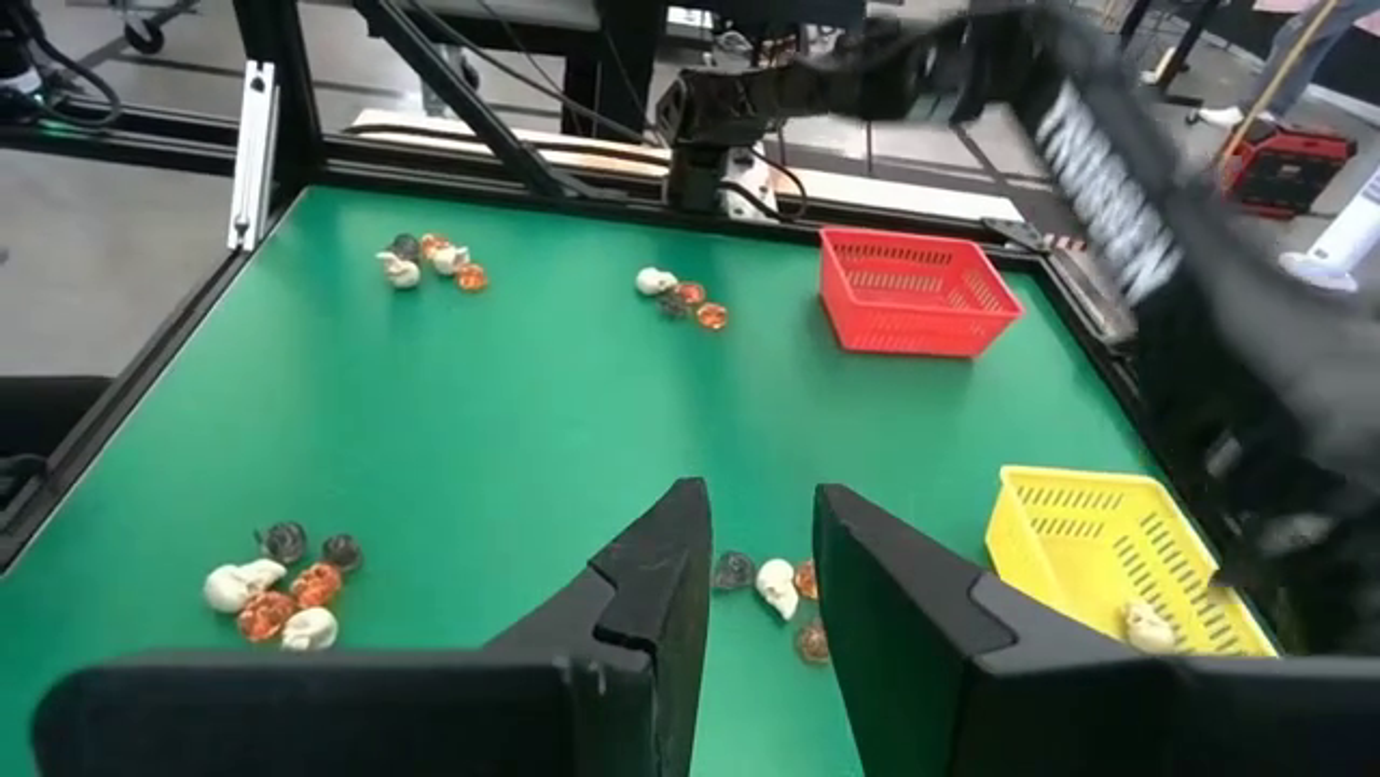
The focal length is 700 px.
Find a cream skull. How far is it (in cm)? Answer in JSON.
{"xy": [313, 626], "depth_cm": 32.5}
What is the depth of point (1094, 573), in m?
0.454
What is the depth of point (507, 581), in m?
0.379
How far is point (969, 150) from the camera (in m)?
3.299
